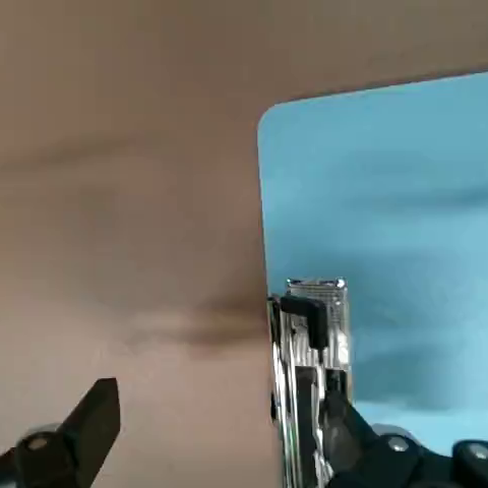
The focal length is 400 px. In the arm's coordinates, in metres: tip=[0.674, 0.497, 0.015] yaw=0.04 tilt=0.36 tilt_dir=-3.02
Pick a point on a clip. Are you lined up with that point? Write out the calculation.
Clip: pixel (314, 356)
Where the gripper would land: (231, 373)
Offset right in the picture: about 0.036 m
Offset up in the picture: about 0.015 m
Picture right, in the arm's axes = (cos(yaw), sin(yaw)) = (cos(0.04), sin(0.04)) = (0.999, 0.040)
Picture up, in the arm's axes = (-sin(yaw), cos(yaw)) = (-0.040, 0.999)
Move = offset right * picture right + offset up * picture up = 0.036 * (0.999, 0.040) + 0.015 * (-0.040, 0.999) = (0.035, 0.016) m
New position = tip + move = (0.674, 0.497) + (0.035, 0.016) = (0.709, 0.513) m
Length of the move = sqrt(0.035^2 + 0.016^2) = 0.038 m
Lined up (within 0.02 m)? 0.038 >= 0.02, so no
